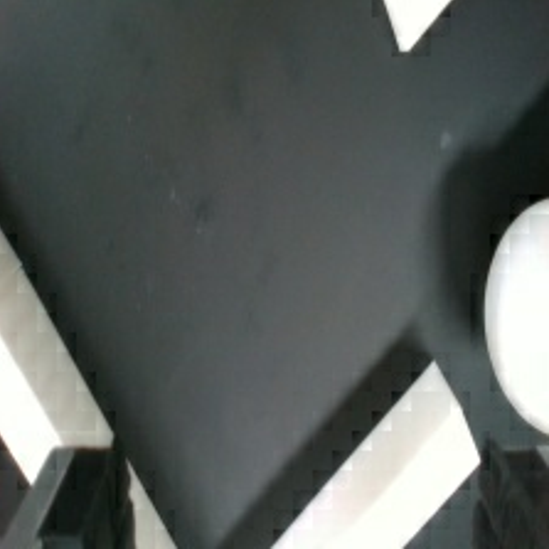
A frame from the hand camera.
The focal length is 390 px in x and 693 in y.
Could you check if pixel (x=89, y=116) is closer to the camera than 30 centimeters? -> Yep.
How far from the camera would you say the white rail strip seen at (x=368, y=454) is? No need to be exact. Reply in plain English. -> I'd estimate 21 centimeters.
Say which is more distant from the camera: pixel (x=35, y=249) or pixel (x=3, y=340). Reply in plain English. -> Pixel (x=35, y=249) is more distant.
